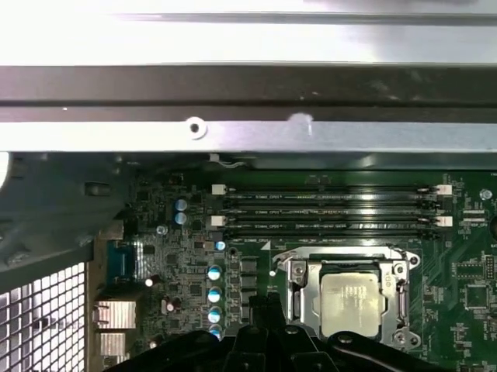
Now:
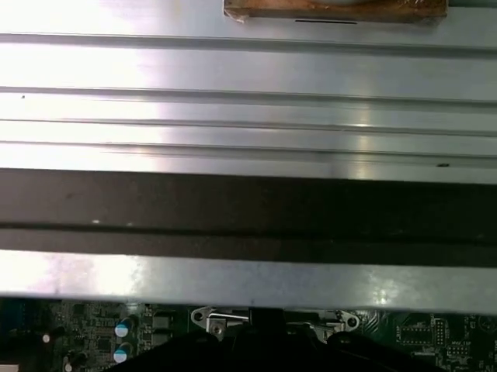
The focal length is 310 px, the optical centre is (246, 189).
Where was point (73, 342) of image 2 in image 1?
[168, 288]
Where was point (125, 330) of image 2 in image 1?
[217, 274]
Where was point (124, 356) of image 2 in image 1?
[218, 296]
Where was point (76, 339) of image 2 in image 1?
[170, 285]
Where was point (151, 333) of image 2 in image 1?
[238, 277]
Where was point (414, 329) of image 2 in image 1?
[467, 265]
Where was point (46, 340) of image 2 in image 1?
[149, 284]
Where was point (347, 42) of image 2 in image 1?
[396, 13]
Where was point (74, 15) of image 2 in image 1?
out of view
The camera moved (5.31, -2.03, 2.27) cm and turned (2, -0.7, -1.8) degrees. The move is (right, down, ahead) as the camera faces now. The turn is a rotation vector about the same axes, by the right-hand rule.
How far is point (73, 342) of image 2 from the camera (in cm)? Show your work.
Same point in image 1: (168, 288)
Lens distortion: small
Without the rotation = (168, 288) rotated by (-2, 0.7, 1.8) degrees = (168, 297)
Shift in x = 168 - 73 = 95 px
Pixels from centre = 168 - 246 = -78 px
Depth = (focal length × move right - pixels from centre × move ahead) / shift = (310 × 5.31 - (-78) × 2.27) / 95 = (1646.1 - (-177.06)) / 95 = 1823.16 / 95 = 19.2 cm
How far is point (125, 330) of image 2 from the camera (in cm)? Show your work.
Same point in image 1: (217, 274)
Lens distortion: small
Without the rotation = (217, 274) rotated by (-2, 0.7, 1.8) degrees = (218, 285)
Shift in x = 218 - 125 = 93 px
Pixels from centre = 218 - 246 = -28 px
Depth = (focal length × move right - pixels from centre × move ahead) / shift = (310 × 5.31 - (-28) × 2.27) / 93 = (1646.1 - (-63.56)) / 93 = 1709.66 / 93 = 18.4 cm
